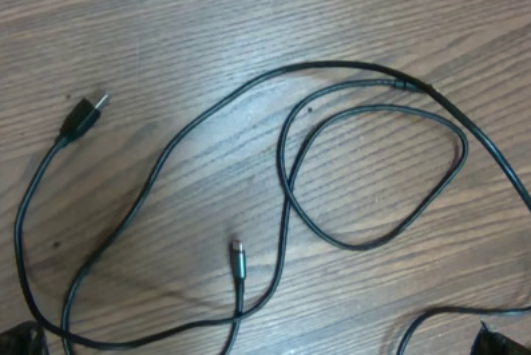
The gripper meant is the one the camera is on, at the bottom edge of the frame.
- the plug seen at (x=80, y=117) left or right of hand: Left.
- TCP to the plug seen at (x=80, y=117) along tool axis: 21.9 cm.
